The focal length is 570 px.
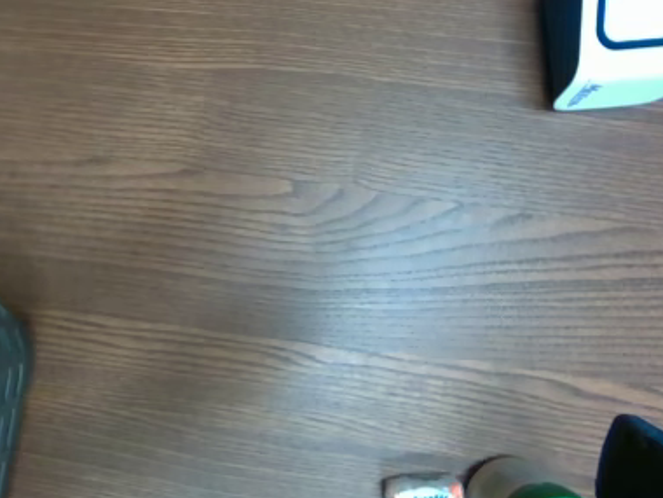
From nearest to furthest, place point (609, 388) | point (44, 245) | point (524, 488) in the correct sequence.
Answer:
1. point (524, 488)
2. point (44, 245)
3. point (609, 388)

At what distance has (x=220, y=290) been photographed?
0.433 meters

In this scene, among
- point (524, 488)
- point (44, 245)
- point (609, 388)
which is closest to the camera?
point (524, 488)

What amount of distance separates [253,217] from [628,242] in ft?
0.956

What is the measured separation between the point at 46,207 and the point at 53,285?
6.3 cm

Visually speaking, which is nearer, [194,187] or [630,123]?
[194,187]

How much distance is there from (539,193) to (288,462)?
0.932ft

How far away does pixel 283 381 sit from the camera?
433mm

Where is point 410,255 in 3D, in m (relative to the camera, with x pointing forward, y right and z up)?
(0.450, 0.060, -0.005)

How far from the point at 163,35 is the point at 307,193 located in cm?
17.3

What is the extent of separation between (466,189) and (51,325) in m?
0.341

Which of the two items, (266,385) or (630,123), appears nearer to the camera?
(266,385)

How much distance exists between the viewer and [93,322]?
0.422 m

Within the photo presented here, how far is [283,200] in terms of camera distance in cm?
44.3

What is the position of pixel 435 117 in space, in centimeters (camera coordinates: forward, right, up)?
(46.0, 8.0, 10.3)

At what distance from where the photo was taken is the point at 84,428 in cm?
41.5

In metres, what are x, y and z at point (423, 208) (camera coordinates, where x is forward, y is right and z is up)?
(0.454, 0.069, 0.031)

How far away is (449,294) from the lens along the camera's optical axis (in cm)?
45.1

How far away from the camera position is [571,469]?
45.0 cm

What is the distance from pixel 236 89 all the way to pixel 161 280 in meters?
0.162

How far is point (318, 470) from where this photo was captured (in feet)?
1.414

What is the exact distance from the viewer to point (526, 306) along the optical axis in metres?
0.456

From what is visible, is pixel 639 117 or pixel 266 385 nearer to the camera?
pixel 266 385
